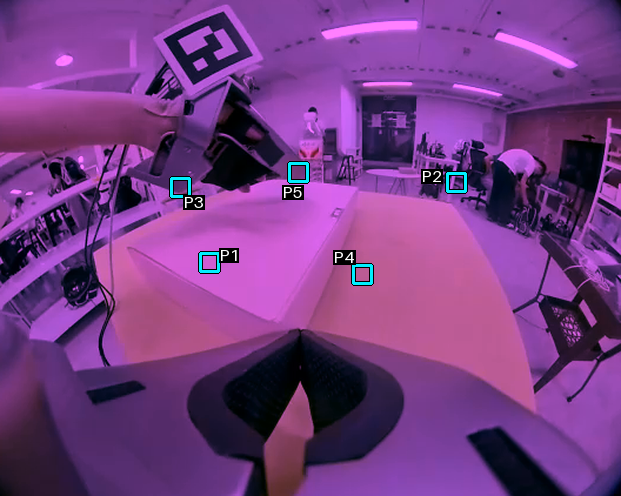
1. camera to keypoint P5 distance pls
18.6 centimetres
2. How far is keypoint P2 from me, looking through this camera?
406.4 centimetres
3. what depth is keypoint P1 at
14.4 centimetres
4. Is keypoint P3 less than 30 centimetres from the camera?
Yes
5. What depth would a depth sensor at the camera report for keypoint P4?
21.5 centimetres
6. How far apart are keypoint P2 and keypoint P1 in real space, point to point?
607.2 centimetres
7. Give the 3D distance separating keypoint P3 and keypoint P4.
21.9 centimetres
